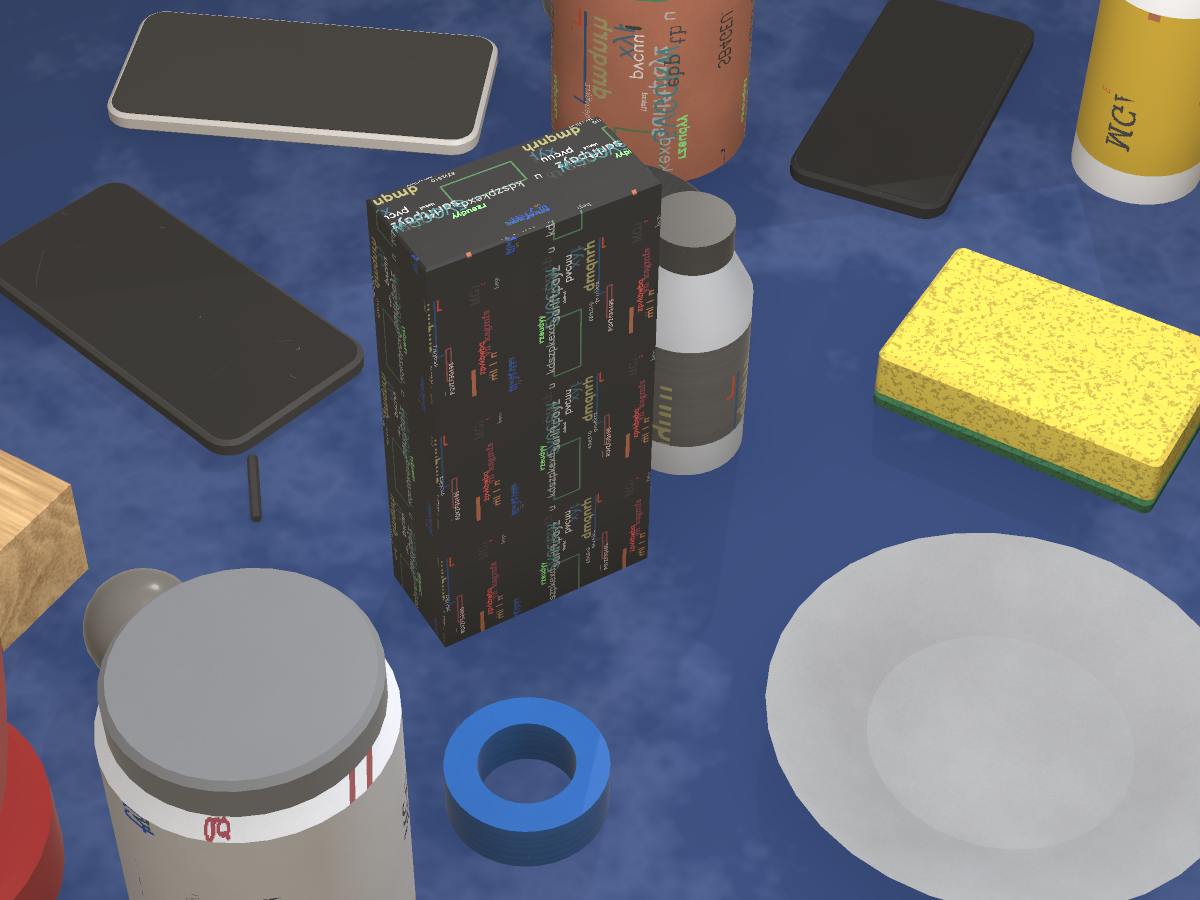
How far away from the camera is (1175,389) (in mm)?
890

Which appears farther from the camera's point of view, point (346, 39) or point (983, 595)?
point (346, 39)

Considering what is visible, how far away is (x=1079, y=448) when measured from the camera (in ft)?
2.883

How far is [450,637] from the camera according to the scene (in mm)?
833

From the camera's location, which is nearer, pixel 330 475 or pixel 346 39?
pixel 330 475

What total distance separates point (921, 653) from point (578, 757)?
5.18 inches

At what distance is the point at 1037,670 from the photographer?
827 millimetres

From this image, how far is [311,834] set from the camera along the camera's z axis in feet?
2.108

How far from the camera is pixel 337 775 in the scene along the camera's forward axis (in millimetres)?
639

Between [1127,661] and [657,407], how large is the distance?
0.188 m

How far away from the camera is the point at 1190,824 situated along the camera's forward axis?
0.768 m

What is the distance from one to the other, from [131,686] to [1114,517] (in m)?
0.394

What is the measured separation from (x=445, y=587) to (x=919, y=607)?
0.165 meters

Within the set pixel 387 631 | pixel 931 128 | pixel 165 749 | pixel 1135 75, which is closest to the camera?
pixel 165 749

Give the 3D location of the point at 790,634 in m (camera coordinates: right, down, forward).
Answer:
(0.064, 0.062, 0.817)

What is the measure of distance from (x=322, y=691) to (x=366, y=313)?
0.331 meters

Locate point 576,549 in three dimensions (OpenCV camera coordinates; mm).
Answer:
(-8, 35, 839)

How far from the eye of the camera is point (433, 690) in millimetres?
823

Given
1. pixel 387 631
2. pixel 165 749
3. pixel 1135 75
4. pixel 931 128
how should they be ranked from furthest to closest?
pixel 931 128 > pixel 1135 75 > pixel 387 631 > pixel 165 749

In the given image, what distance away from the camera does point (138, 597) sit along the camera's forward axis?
2.619 feet

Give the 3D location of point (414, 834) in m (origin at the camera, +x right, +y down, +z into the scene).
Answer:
(-0.060, 0.124, 0.781)

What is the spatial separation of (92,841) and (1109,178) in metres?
0.498

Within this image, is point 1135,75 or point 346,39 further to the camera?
point 346,39
